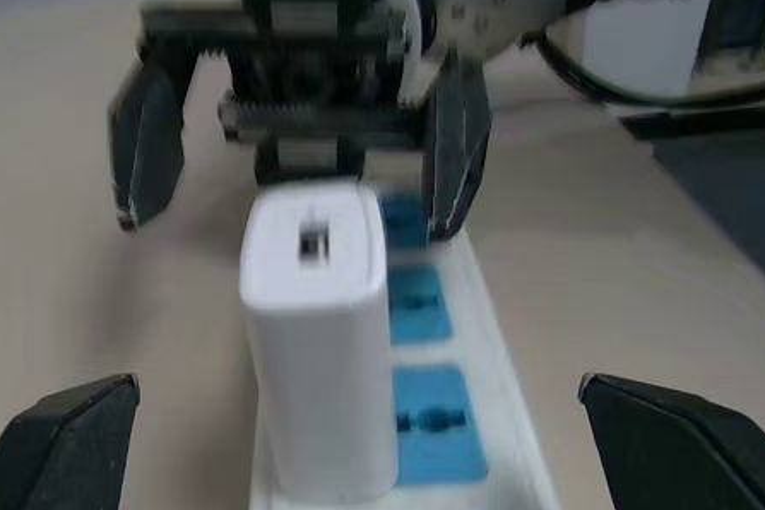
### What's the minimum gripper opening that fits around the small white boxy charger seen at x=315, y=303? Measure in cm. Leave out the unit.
2.2

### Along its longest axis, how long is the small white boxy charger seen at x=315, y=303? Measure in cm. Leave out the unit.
5.8

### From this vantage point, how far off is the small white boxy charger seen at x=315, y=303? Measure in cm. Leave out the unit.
9.8

